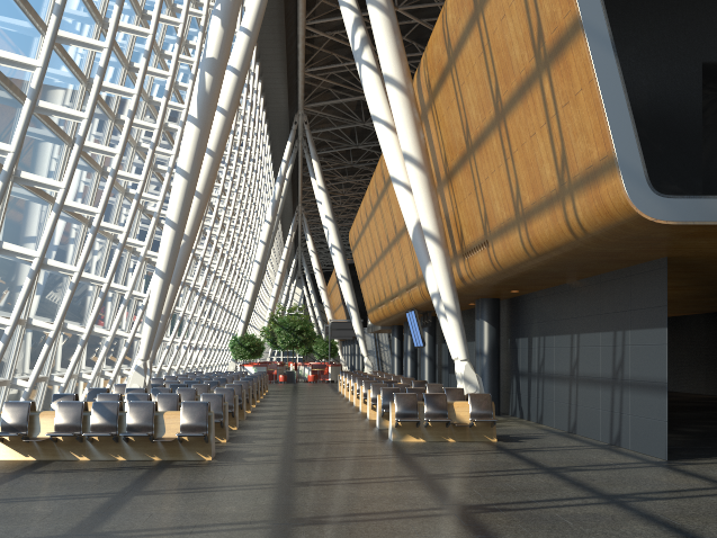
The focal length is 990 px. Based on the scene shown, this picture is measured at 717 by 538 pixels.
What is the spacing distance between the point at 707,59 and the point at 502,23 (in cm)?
502

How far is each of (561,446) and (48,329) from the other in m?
9.26

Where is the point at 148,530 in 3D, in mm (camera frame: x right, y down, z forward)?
(-1883, 2343, 8633)

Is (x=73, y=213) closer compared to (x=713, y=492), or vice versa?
(x=713, y=492)

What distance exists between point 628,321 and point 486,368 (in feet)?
30.5

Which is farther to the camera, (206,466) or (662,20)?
(662,20)

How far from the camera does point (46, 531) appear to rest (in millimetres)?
8510

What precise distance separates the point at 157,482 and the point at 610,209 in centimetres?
638

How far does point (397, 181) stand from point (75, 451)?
1251 cm

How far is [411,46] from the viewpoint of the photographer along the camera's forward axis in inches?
2082

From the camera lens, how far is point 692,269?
17431 mm

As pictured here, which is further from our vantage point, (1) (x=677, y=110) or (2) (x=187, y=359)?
(2) (x=187, y=359)

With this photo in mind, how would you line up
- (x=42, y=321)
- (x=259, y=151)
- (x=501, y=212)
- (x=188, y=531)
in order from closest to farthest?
(x=188, y=531) < (x=501, y=212) < (x=42, y=321) < (x=259, y=151)

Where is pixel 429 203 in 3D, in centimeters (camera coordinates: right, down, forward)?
(153, -142, 2209)

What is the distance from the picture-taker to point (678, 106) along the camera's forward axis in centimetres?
1772

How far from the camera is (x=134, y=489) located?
1133 centimetres

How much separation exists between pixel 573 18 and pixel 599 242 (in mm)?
3146

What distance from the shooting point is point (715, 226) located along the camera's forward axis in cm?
1174

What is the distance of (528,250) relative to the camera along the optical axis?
1640 cm

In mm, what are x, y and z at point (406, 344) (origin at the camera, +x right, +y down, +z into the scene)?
(2123, 3378, 44007)

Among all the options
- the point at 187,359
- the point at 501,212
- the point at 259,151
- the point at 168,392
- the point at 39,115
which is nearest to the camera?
the point at 39,115

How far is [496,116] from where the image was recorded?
16.2 metres

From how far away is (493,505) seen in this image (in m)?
10.3
